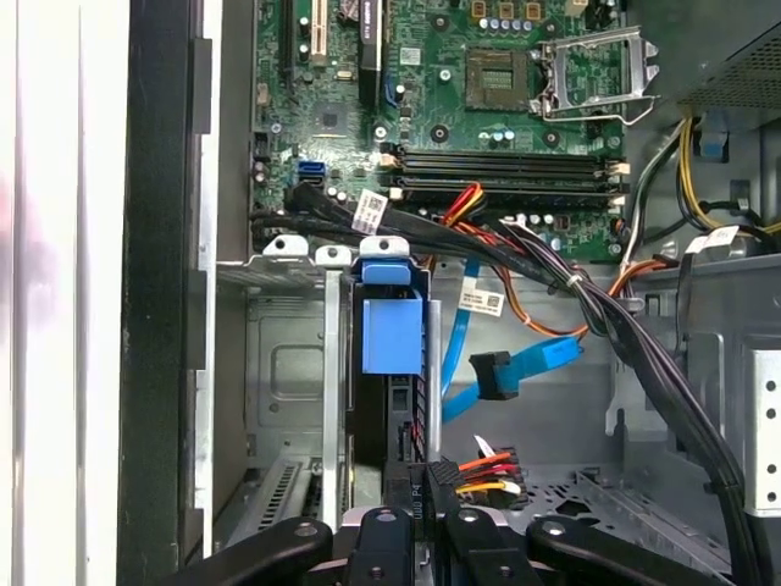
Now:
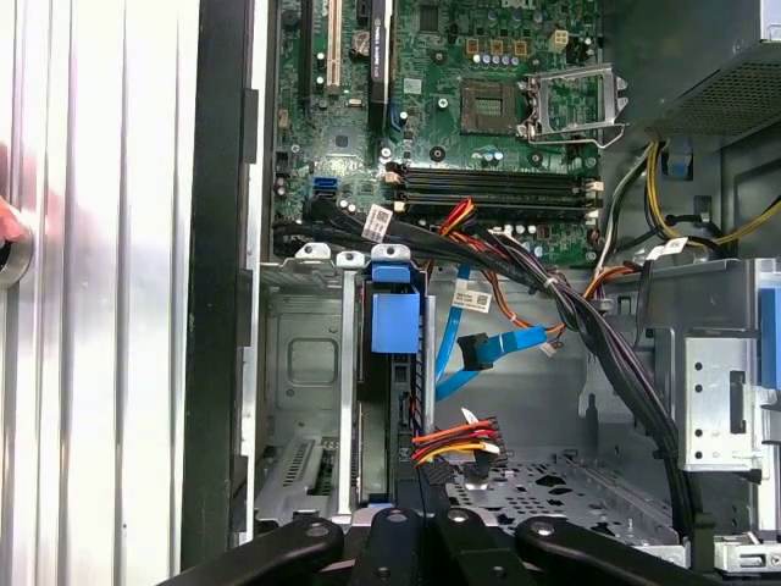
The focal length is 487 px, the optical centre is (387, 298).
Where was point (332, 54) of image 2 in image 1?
[317, 18]
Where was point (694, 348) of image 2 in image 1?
[764, 363]
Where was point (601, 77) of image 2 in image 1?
[625, 44]
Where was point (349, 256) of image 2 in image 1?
[332, 252]
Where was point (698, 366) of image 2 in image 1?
[770, 386]
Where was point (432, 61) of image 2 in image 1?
[432, 27]
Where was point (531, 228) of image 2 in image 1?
[547, 218]
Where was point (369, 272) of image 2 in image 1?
[358, 272]
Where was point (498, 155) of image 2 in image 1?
[509, 135]
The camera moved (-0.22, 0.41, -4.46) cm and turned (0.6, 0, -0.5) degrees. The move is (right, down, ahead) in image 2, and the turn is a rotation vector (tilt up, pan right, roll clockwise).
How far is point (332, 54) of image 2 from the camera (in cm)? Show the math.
In image 1: (317, 18)
Lens distortion: small
With the camera's turn undone = (317, 18) rotated by (-0.6, 0, 0.5) degrees = (320, 24)
Parallax in y = 24 - 54 = -30 px
Pixels from centre = 24 - 298 = -274 px
Depth = (focal length * move down - pixels from centre * move ahead) / parallax = (487 * 0.41 - (-274) * (-4.46)) / (-30) = (199.67 - 1222.04) / (-30) = -1022.37 / (-30) = 34.1 cm
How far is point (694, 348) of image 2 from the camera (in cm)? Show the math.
In image 1: (764, 363)
Lens distortion: small
With the camera's turn undone = (764, 363) rotated by (-0.6, 0, 0.5) degrees = (764, 371)
Parallax in x = 764 - 694 = 70 px
Pixels from centre = 764 - 387 = 377 px
Depth = (focal length * move right - pixels from centre * move ahead) / parallax = (487 * (-0.22) - 377 * (-4.46)) / 70 = (-107.14 - (-1681.42)) / 70 = 1574.28 / 70 = 22.5 cm
